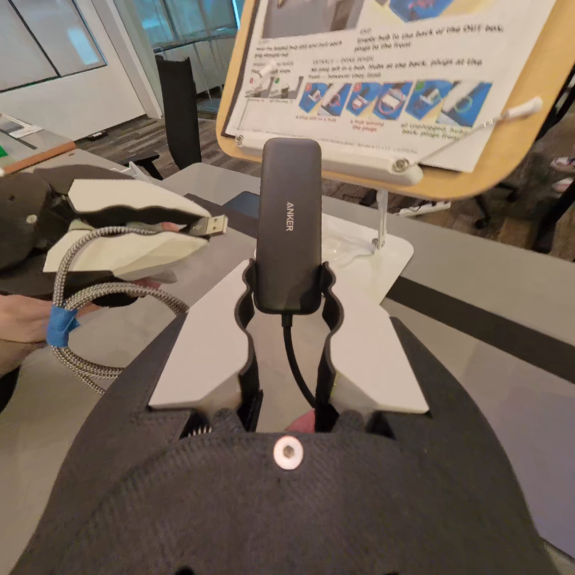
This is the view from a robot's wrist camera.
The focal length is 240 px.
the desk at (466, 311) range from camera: 302 mm
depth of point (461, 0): 188 mm
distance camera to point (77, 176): 161 mm
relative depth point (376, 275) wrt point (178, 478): 307 mm
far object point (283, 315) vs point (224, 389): point (283, 315)
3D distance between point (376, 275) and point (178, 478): 347 mm
